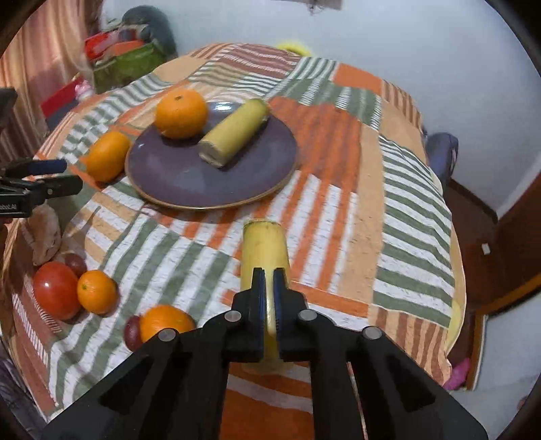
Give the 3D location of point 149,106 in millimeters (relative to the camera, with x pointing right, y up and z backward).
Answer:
(-198, 203, -279)

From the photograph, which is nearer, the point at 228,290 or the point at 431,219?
the point at 228,290

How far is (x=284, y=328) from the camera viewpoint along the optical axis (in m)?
0.072

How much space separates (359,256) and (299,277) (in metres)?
0.060

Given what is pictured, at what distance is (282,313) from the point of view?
0.260 ft

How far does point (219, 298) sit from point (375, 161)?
246 millimetres

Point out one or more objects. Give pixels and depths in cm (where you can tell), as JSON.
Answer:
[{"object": "purple plate", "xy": [189, 179], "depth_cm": 19.6}, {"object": "tomato", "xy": [55, 289]}, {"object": "patchwork striped cloth", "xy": [372, 203], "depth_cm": 20.1}, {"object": "large orange", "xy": [108, 156], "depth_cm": 17.1}]

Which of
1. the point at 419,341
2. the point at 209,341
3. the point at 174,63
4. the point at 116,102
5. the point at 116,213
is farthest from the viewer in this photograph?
the point at 174,63

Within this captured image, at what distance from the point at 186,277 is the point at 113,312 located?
0.072m

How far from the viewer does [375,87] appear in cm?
34.7

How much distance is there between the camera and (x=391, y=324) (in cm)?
13.8

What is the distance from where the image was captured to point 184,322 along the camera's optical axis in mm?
119

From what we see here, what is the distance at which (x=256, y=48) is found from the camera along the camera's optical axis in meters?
0.438

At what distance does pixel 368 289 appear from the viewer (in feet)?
0.513

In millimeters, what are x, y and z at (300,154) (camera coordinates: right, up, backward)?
(42, 82, -232)

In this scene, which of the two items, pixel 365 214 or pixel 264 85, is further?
pixel 264 85

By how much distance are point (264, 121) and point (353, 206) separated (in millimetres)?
147

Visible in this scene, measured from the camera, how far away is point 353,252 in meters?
0.173
